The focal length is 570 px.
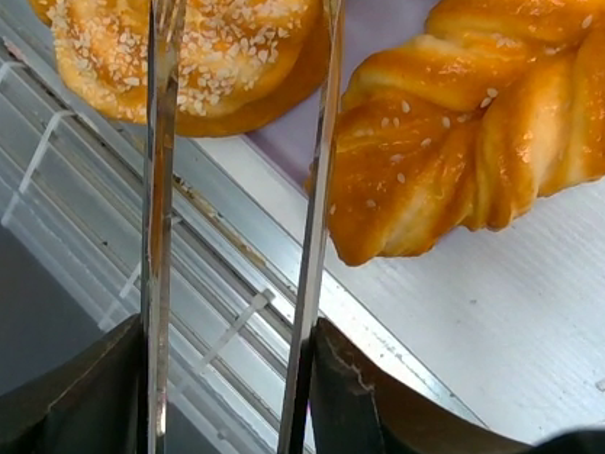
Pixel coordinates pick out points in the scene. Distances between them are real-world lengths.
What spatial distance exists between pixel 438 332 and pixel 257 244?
106mm

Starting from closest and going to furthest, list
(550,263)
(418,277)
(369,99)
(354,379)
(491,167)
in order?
(354,379)
(491,167)
(369,99)
(550,263)
(418,277)

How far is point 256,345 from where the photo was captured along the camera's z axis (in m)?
0.326

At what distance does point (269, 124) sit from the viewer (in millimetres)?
286

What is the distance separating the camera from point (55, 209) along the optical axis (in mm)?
357

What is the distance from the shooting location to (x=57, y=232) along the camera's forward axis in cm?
35.9

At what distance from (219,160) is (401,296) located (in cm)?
11.9

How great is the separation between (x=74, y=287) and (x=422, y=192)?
0.244 m

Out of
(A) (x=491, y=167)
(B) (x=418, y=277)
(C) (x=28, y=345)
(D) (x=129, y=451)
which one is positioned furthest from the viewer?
(C) (x=28, y=345)

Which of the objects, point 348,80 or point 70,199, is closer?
point 348,80

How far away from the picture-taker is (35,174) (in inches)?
14.10

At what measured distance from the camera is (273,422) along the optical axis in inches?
12.95

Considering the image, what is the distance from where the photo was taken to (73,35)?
20.8 centimetres

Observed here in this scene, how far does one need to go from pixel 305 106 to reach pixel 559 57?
0.113 metres

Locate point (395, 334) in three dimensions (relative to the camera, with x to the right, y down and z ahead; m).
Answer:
(0.047, 0.055, 0.294)

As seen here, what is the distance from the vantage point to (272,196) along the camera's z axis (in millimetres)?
301

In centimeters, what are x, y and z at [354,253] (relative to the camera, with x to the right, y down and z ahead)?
(2.2, 1.1, 24.6)

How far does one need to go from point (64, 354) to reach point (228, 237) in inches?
6.18

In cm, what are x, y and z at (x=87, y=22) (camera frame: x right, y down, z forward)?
(-7.9, -7.5, 20.8)

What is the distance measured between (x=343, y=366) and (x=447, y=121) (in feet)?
0.501

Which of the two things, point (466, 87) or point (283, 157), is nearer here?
point (466, 87)

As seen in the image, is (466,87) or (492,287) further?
(492,287)

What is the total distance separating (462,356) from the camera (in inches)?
11.18
